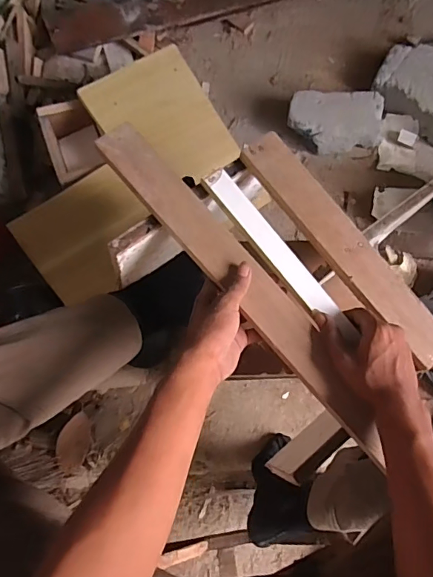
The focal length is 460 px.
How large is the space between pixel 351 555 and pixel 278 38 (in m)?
1.12

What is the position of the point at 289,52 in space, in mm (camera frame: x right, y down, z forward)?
(178, -566, 1144)

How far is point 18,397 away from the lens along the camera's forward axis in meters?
0.52

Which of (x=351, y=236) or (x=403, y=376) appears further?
(x=351, y=236)

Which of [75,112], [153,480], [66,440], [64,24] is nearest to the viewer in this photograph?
[153,480]

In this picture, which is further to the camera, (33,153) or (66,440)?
(33,153)

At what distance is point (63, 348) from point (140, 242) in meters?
0.15

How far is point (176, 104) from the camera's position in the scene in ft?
3.24

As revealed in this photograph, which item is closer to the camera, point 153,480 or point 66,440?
point 153,480

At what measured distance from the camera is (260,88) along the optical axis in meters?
1.12

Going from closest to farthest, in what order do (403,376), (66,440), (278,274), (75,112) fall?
(403,376), (278,274), (66,440), (75,112)

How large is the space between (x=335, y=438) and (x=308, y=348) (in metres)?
0.11

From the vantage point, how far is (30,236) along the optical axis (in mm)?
893

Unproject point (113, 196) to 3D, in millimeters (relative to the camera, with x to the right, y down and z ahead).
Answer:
(-195, -174, 919)

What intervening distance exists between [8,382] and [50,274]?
0.41 metres

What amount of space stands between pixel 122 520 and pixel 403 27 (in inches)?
49.56

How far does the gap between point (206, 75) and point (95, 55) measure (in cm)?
26.1

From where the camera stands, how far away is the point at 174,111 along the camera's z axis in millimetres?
985

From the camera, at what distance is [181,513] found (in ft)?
2.92

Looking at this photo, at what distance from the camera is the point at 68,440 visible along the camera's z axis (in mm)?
878

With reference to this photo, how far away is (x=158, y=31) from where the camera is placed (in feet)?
3.76

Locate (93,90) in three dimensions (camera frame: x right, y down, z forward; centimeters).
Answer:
(-23.7, -38.2, 94.7)

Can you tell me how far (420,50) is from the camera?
1055mm
